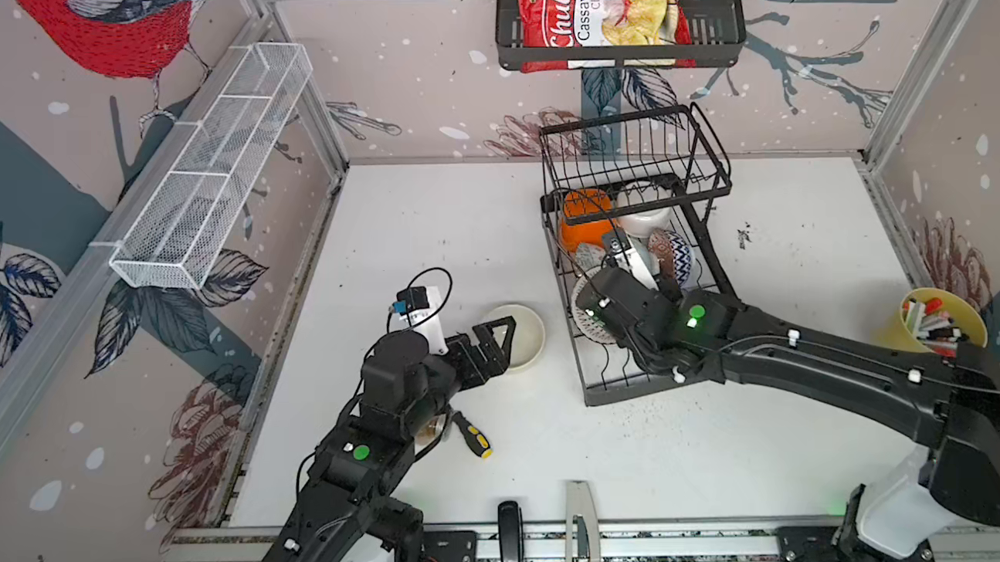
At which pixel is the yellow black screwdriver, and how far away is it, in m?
(475, 439), 0.835 m
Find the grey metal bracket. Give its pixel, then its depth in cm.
(578, 498), 77.8 cm
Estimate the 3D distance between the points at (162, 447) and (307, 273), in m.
0.398
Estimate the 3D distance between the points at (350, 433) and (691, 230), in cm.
69.3
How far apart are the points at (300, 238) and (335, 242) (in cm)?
9.8
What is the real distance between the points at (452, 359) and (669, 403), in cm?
37.7
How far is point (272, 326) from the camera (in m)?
1.030
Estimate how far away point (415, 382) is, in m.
0.597
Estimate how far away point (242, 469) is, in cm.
84.5
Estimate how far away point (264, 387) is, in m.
0.965
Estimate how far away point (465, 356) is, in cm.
68.5
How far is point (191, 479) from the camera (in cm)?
80.9
